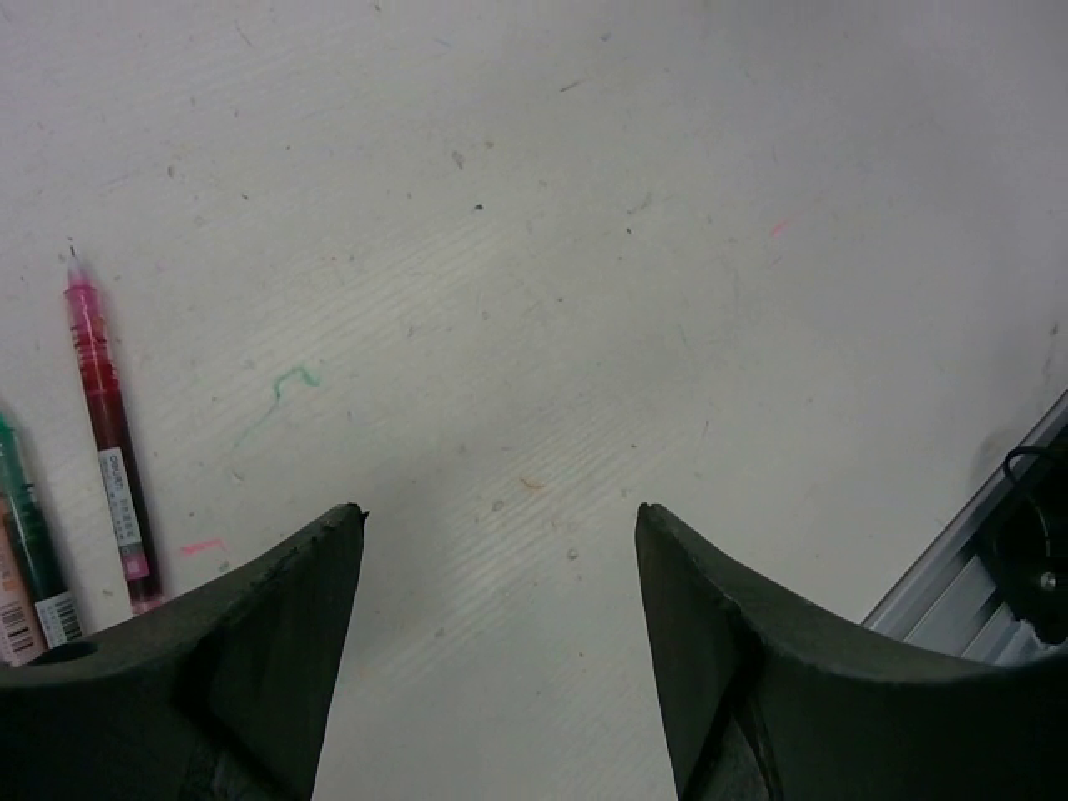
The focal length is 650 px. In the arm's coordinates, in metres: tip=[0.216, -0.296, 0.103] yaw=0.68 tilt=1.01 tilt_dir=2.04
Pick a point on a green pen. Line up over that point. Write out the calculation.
Green pen: at (24, 521)
Spot straight below the gripper: (437, 504)
Error right in the image ≈ -0.124 m
Error up in the image ≈ -0.005 m
Image right, in the arm's axes = (cos(yaw), sin(yaw)) = (cos(0.68), sin(0.68)) = (0.778, 0.629)
Image up, in the arm's axes = (-sin(yaw), cos(yaw)) = (-0.629, 0.778)
Move = error right × image right + error up × image up = -0.124 × (0.778, 0.629) + (-0.005) × (-0.629, 0.778) = (-0.093, -0.082) m
Target = tip + move = (0.216, -0.296) + (-0.093, -0.082) = (0.123, -0.378) m
Length of the move = √((-0.093)² + (-0.082)²) = 0.124 m
Lined up to begin with (within 0.02 m)? 0.124 ≥ 0.02, so no
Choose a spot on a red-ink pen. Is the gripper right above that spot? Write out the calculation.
Red-ink pen: at (102, 387)
Spot straight below the gripper: (437, 504)
Error right in the image ≈ -0.106 m
Error up in the image ≈ 0.036 m
Image right, in the arm's axes = (cos(yaw), sin(yaw)) = (cos(0.68), sin(0.68)) = (0.778, 0.629)
Image up, in the arm's axes = (-sin(yaw), cos(yaw)) = (-0.629, 0.778)
Move = error right × image right + error up × image up = -0.106 × (0.778, 0.629) + 0.036 × (-0.629, 0.778) = (-0.105, -0.039) m
Target = tip + move = (0.216, -0.296) + (-0.105, -0.039) = (0.111, -0.335) m
Length of the move = √((-0.105)² + (-0.039)²) = 0.112 m
Lined up (within 0.02 m)? 0.112 ≥ 0.02, so no
